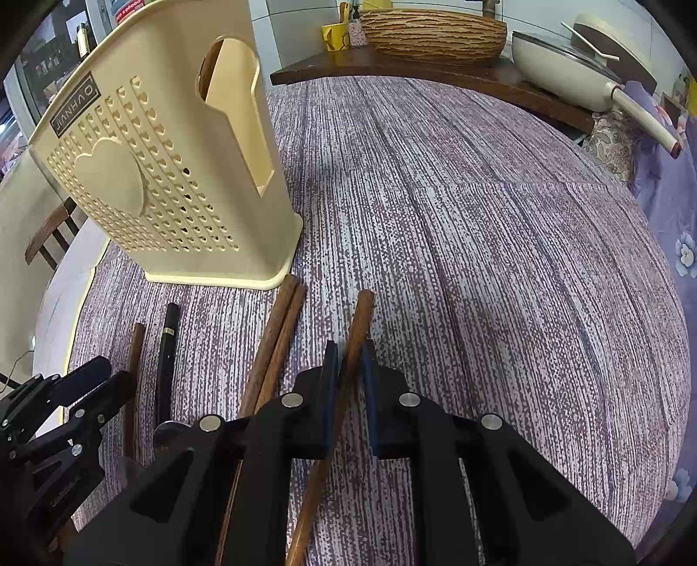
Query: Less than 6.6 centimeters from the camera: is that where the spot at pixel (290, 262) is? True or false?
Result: False.
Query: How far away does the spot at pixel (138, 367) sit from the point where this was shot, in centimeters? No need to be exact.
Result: 13 centimeters.
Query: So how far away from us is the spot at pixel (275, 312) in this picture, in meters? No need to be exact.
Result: 0.14 meters.
